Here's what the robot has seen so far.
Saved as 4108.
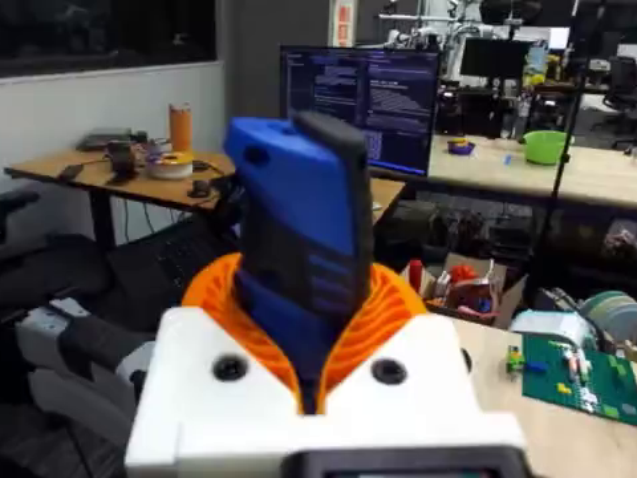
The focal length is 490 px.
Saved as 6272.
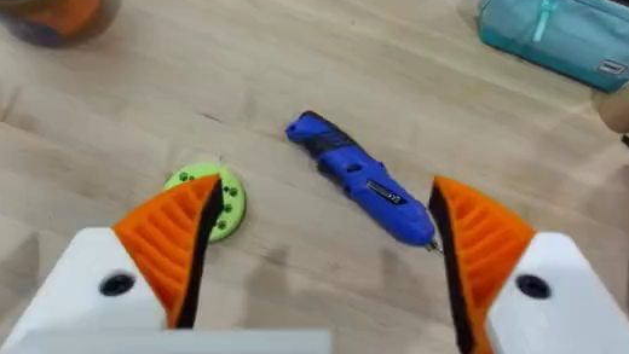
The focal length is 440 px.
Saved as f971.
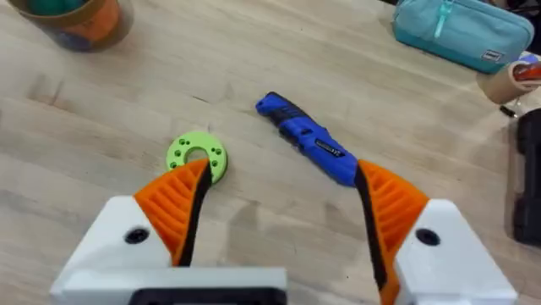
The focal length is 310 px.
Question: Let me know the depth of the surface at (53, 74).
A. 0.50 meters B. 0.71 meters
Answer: A. 0.50 meters

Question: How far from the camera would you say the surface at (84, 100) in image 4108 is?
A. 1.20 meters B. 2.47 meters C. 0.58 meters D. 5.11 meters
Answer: B. 2.47 meters

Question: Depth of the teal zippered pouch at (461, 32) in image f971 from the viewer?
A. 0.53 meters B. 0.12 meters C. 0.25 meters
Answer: A. 0.53 meters

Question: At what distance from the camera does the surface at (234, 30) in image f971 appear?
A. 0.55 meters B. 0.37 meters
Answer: A. 0.55 meters

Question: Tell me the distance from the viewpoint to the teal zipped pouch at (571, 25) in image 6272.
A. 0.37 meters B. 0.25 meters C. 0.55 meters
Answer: C. 0.55 meters

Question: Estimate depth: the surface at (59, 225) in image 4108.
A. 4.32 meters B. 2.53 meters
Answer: B. 2.53 meters

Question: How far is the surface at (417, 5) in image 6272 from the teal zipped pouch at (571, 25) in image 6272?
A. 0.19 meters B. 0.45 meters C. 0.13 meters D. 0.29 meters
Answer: A. 0.19 meters

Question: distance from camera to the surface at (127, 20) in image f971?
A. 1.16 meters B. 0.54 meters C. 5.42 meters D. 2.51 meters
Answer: B. 0.54 meters

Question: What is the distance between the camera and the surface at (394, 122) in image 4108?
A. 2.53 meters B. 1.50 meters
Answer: B. 1.50 meters

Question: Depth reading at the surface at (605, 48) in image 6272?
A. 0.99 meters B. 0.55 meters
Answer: B. 0.55 meters

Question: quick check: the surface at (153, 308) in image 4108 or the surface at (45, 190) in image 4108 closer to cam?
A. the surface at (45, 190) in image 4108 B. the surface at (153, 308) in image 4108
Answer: B. the surface at (153, 308) in image 4108

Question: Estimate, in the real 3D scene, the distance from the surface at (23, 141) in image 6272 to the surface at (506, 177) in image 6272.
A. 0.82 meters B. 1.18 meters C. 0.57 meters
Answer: C. 0.57 meters

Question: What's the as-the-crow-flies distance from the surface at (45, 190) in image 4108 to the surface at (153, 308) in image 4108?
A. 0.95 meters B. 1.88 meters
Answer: B. 1.88 meters

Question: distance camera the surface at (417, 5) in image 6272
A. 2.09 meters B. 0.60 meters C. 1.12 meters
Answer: B. 0.60 meters

